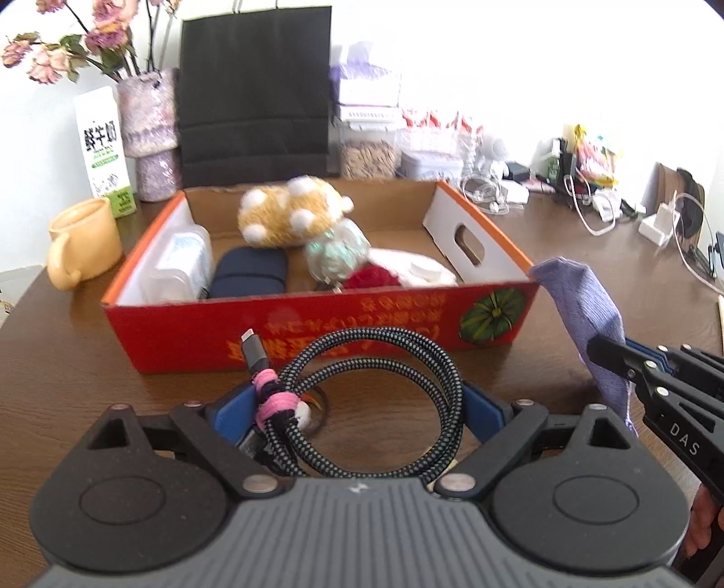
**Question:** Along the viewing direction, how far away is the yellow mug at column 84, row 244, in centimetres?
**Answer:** 29.9 centimetres

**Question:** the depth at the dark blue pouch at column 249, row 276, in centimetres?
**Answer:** 28.5 centimetres

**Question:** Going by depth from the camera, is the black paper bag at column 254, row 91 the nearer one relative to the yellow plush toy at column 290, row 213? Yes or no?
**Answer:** No

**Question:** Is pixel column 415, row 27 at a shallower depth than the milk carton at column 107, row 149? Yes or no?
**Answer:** No

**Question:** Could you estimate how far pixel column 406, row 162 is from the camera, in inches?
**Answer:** 22.3 inches

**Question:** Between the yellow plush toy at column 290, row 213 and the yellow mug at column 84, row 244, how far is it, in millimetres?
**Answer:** 266 millimetres

